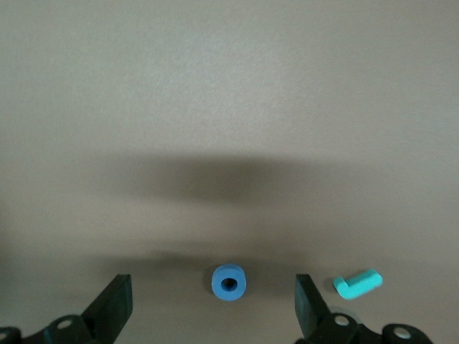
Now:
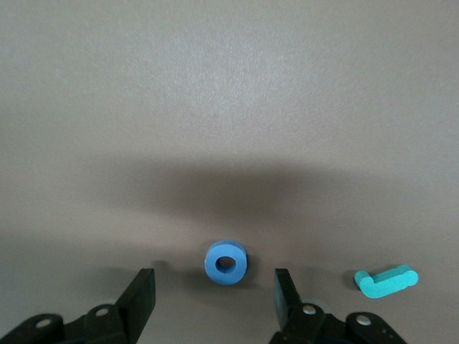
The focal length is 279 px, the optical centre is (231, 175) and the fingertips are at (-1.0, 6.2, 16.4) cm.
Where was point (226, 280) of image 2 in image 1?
[230, 296]
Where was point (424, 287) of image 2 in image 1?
[388, 287]
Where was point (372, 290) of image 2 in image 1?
[347, 292]
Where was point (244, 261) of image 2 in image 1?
[244, 281]
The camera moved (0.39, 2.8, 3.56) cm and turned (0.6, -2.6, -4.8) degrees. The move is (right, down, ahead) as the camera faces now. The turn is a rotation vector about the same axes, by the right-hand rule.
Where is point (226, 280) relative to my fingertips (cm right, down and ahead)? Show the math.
Match in image 1: (230, 296)
Lens distortion: small
Corrected for the turn = (230, 296) rotated by (-0.6, 2.6, 4.8) degrees = (232, 300)
Shift in y = 300 - 280 = 20 px
Pixels from centre = 300 - 175 = 125 px
Depth = (focal length * move down - pixels from centre * move ahead) / shift = (279 * 2.8 - 125 * 3.56) / 20 = (781.2 - 445) / 20 = 336.2 / 20 = 16.8 cm
Right of the camera = (x - centre x) * depth / focal length = (226 - 231) * 16.8 / 279 = -0.3 cm
Down from the camera = (y - centre y) * depth / focal length = (280 - 175) * 16.8 / 279 = 6.3 cm
Offset = (right, down, depth) - fingertips = (-0.3, 6.3, 16.8) - (-1.0, 6.2, 16.4) = (0.7, 0.1, 0.4) cm
If I closed now, would that point be between the fingertips? yes
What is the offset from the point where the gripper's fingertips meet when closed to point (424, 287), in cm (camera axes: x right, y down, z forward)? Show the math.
Match in image 1: (388, 287)
Lens distortion: small
Corrected for the turn = (388, 287) rotated by (-0.6, 2.6, 4.8) degrees = (395, 307)
Shift in x = 395 - 424 = -29 px
Pixels from centre = 395 - 231 = 164 px
Depth = (focal length * move right - pixels from centre * move ahead) / shift = (279 * 0.39 - 164 * 3.56) / (-29) = (108.81 - 583.84) / (-29) = -475.03 / (-29) = 16.4 cm
Right of the camera ~ 11.5 cm
Down from the camera ~ 6.7 cm
Offset = (right, down, depth) - fingertips = (11.5, 6.7, 16.4) - (-1.0, 6.2, 16.4) = (12.5, 0.5, 0.0) cm
If I closed now, would that point be between the fingertips? no
